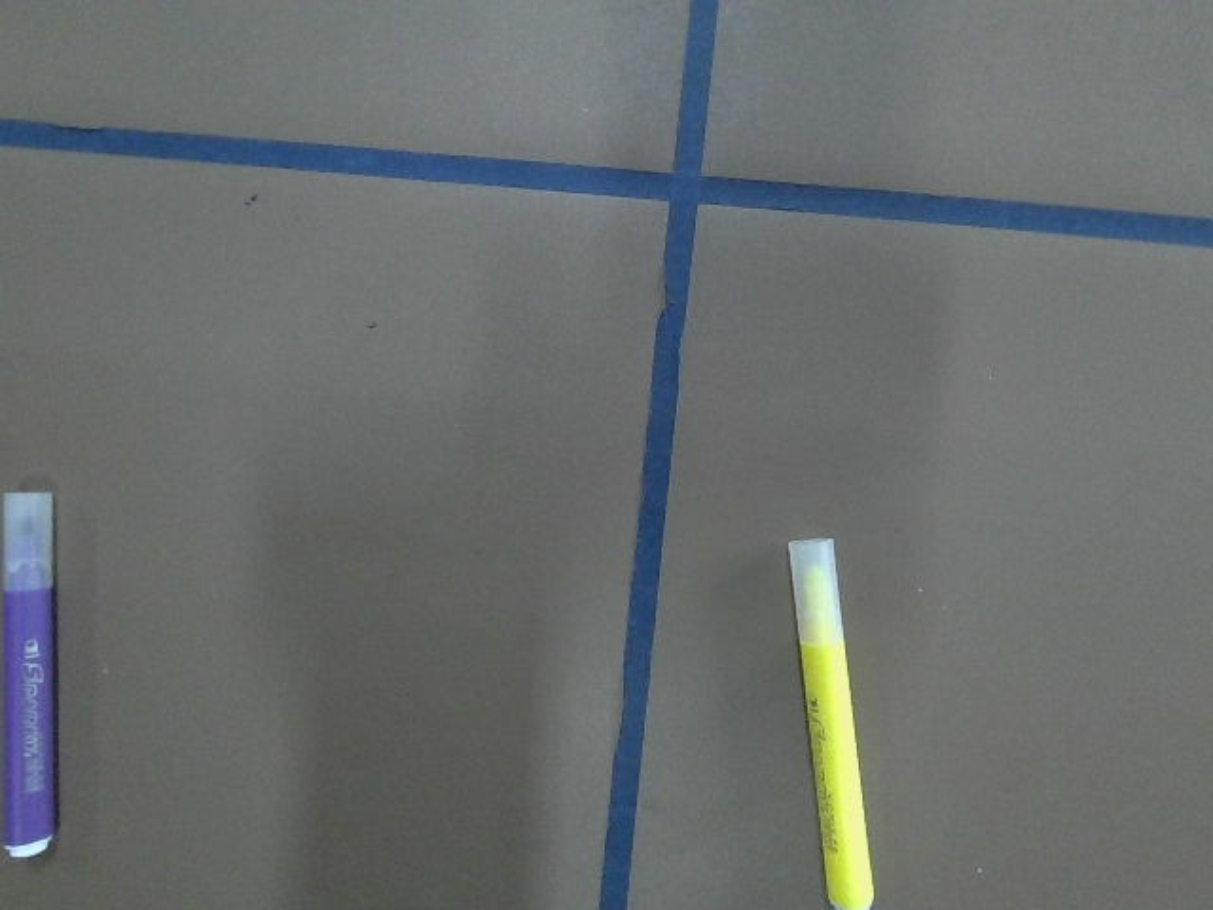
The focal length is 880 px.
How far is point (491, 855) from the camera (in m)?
0.32
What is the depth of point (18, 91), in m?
0.33
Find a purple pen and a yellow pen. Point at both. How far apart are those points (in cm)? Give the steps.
Purple pen: pixel (29, 675), depth: about 32.2 cm
Yellow pen: pixel (831, 730), depth: about 31.0 cm
Offset across the image: about 29.2 cm
Depth offset = 32.2 - 31.0 = 1.2 cm
Straight-line distance = sqrt(offset across the image^2 + depth offset^2) = sqrt(29.2^2 + 1.2^2) = 29.2 cm
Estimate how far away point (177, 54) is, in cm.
32.8
